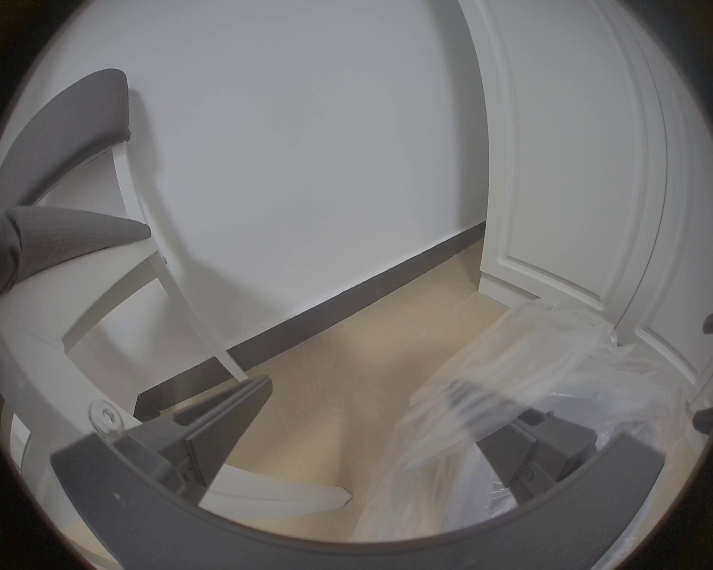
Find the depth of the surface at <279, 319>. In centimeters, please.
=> 47.9 centimeters.
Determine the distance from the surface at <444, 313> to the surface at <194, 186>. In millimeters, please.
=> 674 millimeters.
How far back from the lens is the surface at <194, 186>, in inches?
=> 10.5 inches.
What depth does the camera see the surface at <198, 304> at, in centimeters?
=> 35.4 centimeters.
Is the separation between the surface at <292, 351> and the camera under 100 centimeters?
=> Yes.
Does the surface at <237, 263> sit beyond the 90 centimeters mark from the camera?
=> No.
